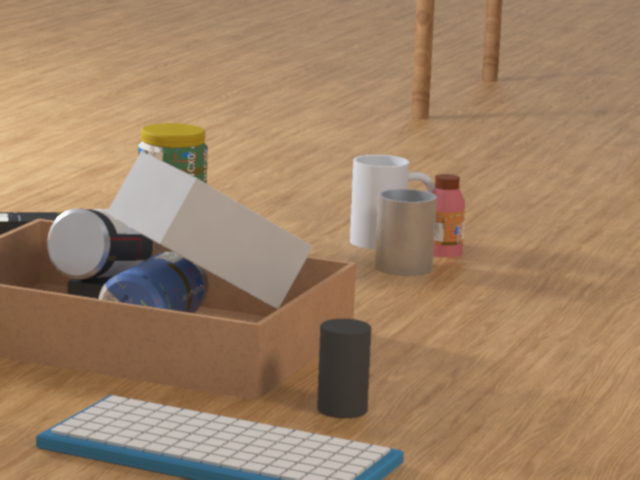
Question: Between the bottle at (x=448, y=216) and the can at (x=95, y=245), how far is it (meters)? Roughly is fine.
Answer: 0.5

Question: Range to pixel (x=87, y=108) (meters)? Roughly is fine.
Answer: 3.5

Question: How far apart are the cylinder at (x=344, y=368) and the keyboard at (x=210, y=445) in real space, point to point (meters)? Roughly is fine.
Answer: 0.2

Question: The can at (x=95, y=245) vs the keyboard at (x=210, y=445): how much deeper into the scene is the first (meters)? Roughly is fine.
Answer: 0.4

